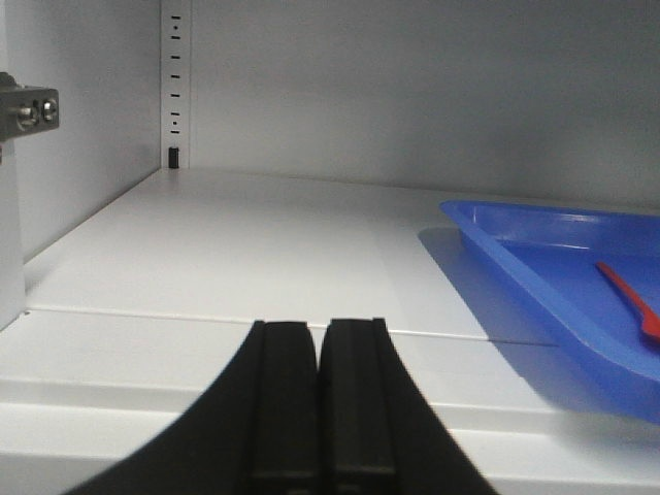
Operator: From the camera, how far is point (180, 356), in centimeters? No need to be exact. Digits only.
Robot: 21
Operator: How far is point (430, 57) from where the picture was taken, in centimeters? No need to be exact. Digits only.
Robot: 55
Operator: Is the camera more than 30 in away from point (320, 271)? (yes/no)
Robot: No.
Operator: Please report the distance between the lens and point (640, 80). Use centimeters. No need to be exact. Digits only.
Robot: 57
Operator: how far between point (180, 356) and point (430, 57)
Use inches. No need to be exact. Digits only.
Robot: 18
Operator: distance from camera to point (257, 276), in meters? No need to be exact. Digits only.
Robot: 0.30
